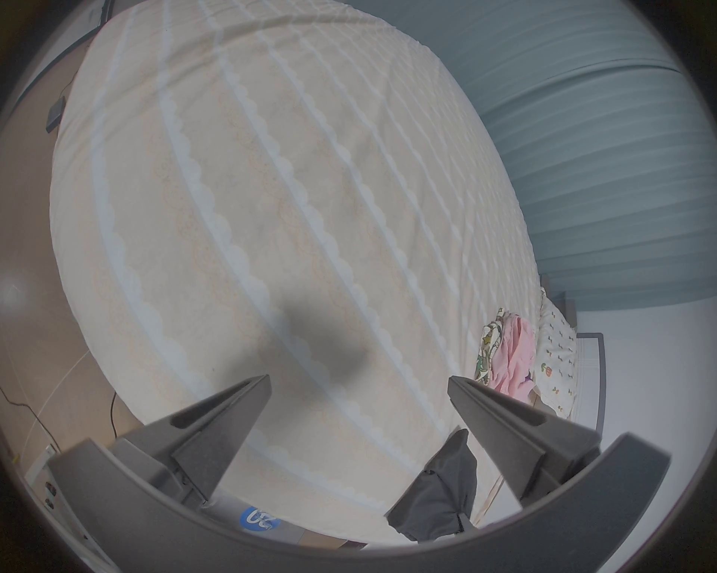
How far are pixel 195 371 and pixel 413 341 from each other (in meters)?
0.222

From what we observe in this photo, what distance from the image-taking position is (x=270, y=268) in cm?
14.6

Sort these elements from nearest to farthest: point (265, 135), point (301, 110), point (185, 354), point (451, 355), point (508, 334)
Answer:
point (185, 354)
point (265, 135)
point (301, 110)
point (451, 355)
point (508, 334)

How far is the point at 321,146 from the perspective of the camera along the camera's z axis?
180mm

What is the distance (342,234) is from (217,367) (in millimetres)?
156

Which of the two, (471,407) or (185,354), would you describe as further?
(185,354)

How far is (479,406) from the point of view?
0.206 feet

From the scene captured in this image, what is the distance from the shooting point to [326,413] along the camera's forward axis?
159 millimetres

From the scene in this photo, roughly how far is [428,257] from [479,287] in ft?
0.592

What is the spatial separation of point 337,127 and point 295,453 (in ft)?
1.146

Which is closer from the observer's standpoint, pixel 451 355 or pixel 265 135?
pixel 265 135

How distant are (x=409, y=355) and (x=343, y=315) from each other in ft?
0.348

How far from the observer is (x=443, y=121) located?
1.247ft

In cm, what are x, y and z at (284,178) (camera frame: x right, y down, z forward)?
(-6.6, -9.9, 15.6)

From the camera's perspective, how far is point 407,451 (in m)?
0.215

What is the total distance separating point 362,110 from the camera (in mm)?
220

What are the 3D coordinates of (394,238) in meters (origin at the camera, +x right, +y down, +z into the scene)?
(0.044, -0.057, 0.226)

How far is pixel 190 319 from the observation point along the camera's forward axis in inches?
4.25

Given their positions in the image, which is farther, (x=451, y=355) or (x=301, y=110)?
(x=451, y=355)

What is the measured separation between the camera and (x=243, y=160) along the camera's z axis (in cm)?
13.5

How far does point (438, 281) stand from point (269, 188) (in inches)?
9.47

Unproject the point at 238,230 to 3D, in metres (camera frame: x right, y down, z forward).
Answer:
(-0.092, -0.043, 0.133)

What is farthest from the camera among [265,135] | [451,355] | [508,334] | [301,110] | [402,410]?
[508,334]
